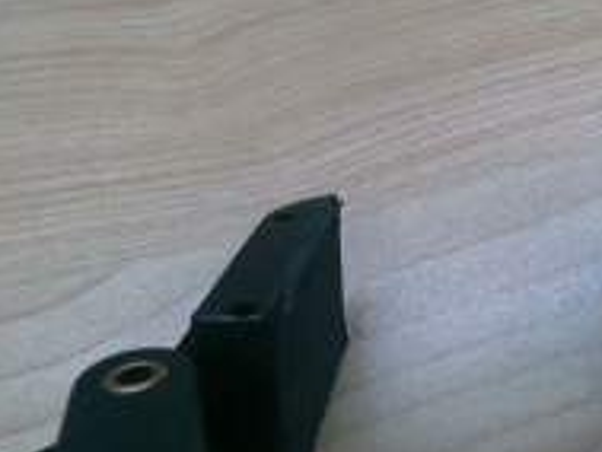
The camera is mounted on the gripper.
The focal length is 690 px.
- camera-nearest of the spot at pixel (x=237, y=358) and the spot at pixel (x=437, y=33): The spot at pixel (x=237, y=358).
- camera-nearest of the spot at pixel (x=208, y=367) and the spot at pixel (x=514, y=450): The spot at pixel (x=208, y=367).
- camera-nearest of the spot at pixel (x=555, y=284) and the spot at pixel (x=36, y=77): The spot at pixel (x=555, y=284).
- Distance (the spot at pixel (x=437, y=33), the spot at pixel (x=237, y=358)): 0.092 m.
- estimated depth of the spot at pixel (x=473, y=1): 0.141 m.
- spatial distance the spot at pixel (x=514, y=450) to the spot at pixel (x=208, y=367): 0.050 m.
